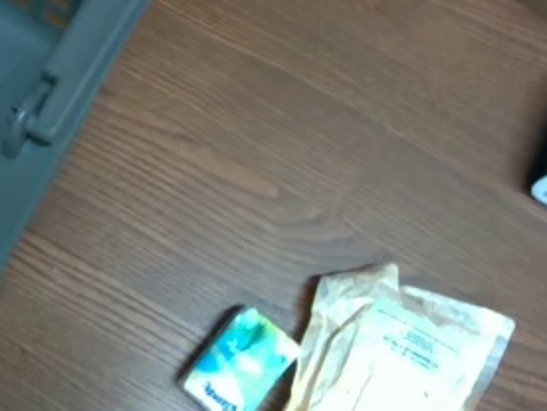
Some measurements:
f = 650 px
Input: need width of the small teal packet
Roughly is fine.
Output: A gripper closing on the small teal packet needs an opening of about 50 mm.
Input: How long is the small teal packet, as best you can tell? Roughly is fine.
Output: The longest side of the small teal packet is approximately 73 mm.
